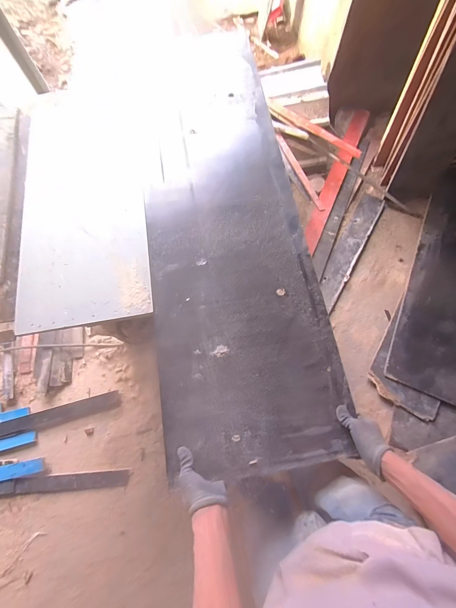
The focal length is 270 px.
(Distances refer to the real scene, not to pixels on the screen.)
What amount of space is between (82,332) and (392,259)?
1.909m

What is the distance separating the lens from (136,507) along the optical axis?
136.3cm

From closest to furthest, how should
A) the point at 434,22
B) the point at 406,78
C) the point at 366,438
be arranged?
the point at 366,438
the point at 434,22
the point at 406,78

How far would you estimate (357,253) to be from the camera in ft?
5.421

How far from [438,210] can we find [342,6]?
4.068 feet

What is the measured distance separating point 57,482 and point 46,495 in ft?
0.240

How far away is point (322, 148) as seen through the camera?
1.672m

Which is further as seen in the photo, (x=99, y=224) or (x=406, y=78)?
(x=406, y=78)

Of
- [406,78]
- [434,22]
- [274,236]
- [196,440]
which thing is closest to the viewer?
[196,440]

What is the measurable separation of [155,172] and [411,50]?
158.3 cm

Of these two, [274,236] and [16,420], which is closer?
[274,236]

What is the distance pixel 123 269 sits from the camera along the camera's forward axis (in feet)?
2.444

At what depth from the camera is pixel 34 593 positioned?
1.252 m

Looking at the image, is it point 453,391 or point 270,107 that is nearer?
point 453,391

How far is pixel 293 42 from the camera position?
6.904ft

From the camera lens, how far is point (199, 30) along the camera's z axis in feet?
6.527

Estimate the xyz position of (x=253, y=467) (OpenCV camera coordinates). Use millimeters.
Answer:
(56, 357, 590)

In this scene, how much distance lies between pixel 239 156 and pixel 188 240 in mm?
338

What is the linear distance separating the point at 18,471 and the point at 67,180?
1460 mm

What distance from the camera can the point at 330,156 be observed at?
5.563ft

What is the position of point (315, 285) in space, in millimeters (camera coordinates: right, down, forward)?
(232, -48, 719)

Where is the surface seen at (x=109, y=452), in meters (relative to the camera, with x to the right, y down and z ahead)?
(-0.613, 0.768, 1.395)

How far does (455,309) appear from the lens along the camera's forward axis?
154.0 centimetres
